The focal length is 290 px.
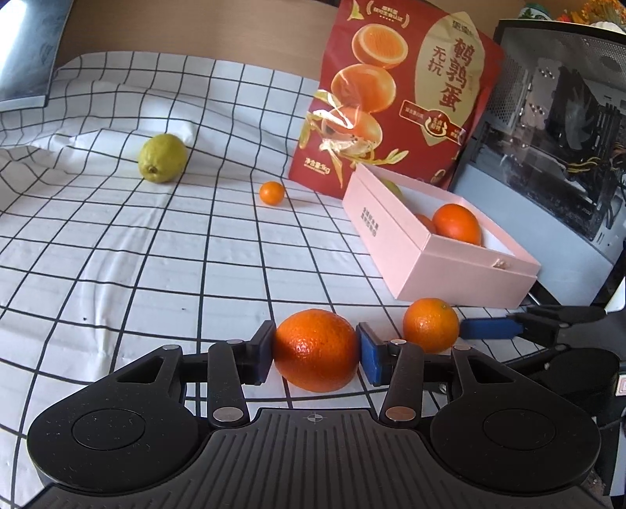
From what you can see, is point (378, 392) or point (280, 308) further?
point (280, 308)

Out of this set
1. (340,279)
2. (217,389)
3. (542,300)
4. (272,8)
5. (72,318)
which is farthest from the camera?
(272,8)

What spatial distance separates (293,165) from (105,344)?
0.364 metres

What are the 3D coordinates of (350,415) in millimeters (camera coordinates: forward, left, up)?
(61, -9, -36)

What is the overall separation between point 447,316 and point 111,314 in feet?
0.725

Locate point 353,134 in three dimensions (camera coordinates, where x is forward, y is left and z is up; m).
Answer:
(0.374, -0.055, 0.170)

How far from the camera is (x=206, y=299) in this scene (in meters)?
0.185

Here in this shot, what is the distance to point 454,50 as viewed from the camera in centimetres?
31.3

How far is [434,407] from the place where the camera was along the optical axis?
15.5 centimetres

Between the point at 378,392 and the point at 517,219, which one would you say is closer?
the point at 378,392

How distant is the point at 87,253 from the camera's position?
0.580 feet

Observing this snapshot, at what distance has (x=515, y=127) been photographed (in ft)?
1.248

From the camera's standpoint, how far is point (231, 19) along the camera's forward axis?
322mm

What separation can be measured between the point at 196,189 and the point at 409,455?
33.7 centimetres

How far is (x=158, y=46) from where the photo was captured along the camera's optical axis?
1.033 ft

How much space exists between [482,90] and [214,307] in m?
0.483

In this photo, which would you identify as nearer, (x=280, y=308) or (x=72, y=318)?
(x=72, y=318)

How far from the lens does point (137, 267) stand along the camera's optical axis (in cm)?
18.6

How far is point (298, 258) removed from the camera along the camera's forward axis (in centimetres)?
26.1

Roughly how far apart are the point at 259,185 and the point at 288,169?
7.2 cm

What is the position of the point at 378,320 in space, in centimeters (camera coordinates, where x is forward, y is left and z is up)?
(22.0, -5.1, -4.8)

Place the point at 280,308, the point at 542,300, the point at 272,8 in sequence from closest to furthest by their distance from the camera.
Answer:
the point at 280,308, the point at 542,300, the point at 272,8

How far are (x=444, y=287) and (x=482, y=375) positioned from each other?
19.1cm
